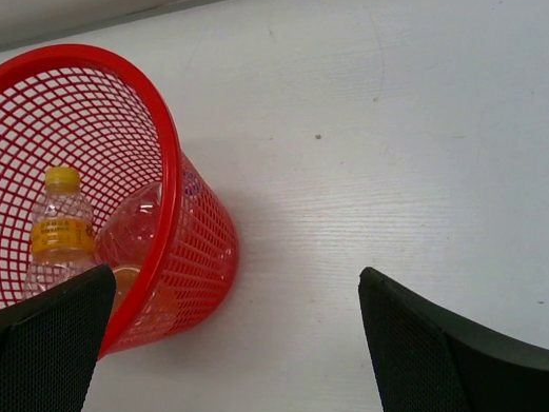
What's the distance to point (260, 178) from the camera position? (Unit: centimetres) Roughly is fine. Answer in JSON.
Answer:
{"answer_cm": 47}
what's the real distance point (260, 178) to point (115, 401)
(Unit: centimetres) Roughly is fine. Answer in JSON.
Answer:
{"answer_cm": 30}
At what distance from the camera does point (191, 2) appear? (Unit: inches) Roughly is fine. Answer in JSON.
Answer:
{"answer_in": 23}
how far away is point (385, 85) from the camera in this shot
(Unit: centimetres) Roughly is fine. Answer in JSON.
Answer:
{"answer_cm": 47}
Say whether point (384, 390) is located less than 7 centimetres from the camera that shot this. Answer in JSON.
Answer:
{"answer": false}
